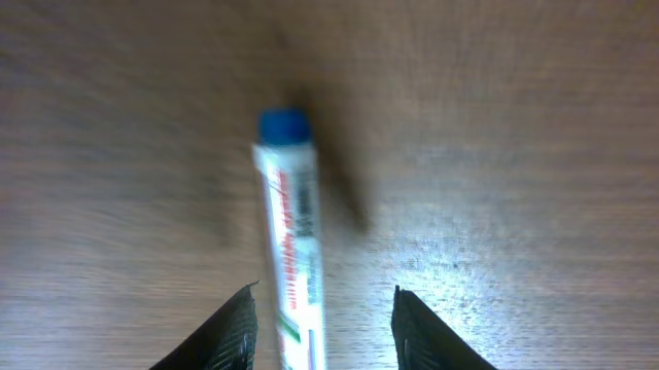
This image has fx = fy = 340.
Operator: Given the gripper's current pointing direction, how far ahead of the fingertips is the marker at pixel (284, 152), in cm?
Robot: 1.2
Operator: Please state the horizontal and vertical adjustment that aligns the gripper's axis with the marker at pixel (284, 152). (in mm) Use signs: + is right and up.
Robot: -11, 42
